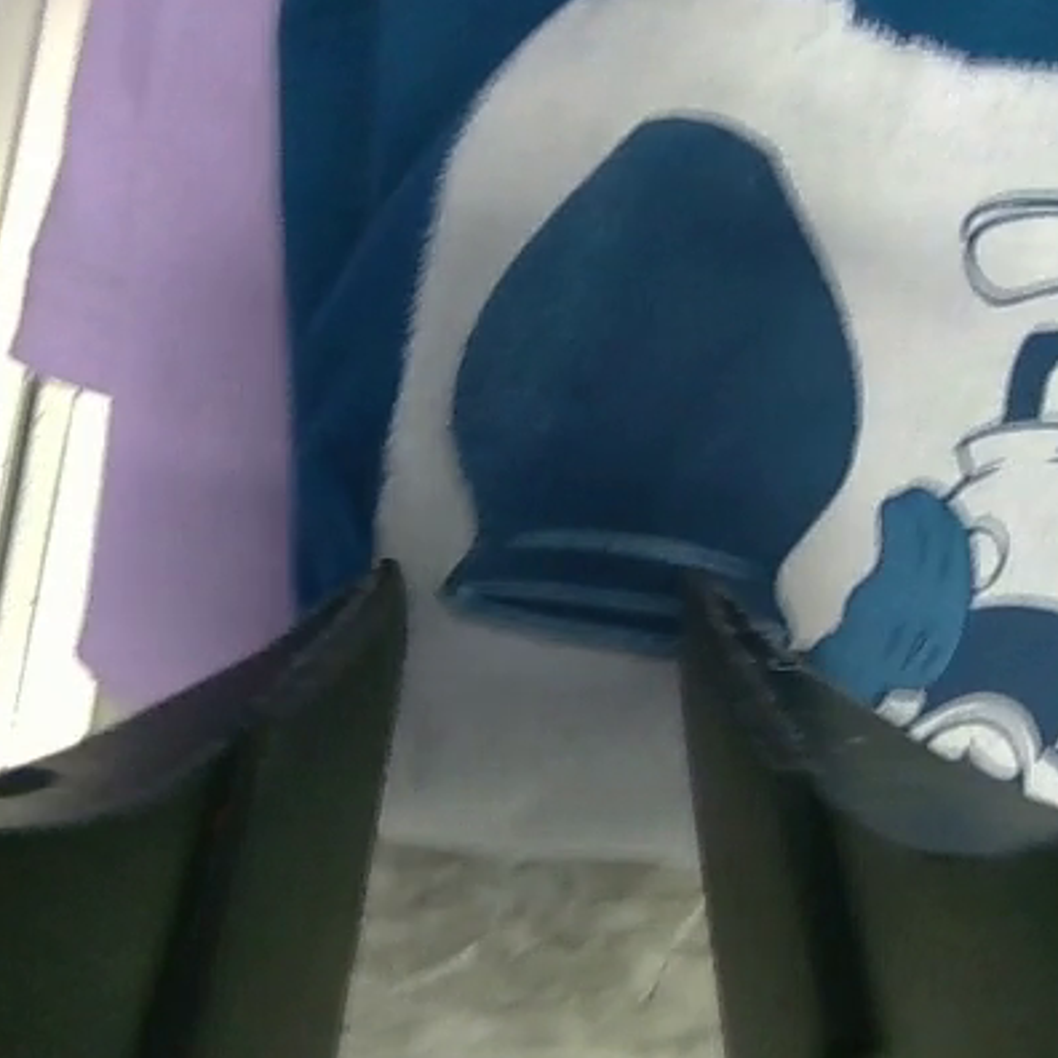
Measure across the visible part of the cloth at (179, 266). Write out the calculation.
Real size: about 3.8 cm
Opposite edges: (32, 268), (277, 265)
Apparent size = sqrt((277 - 32)^2 + (268 - 265)^2) = 245 px
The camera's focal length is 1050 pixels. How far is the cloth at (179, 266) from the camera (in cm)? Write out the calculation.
Depth = focal length * real size / apparent size = 1050 * 3.8 / 245 = 16.3 cm
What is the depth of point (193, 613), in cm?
17.1
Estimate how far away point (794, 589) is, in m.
0.172
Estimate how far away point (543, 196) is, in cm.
16.0
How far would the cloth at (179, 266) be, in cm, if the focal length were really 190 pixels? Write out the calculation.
Depth = focal length * real size / apparent size = 190 * 3.8 / 245 = 2.9 cm
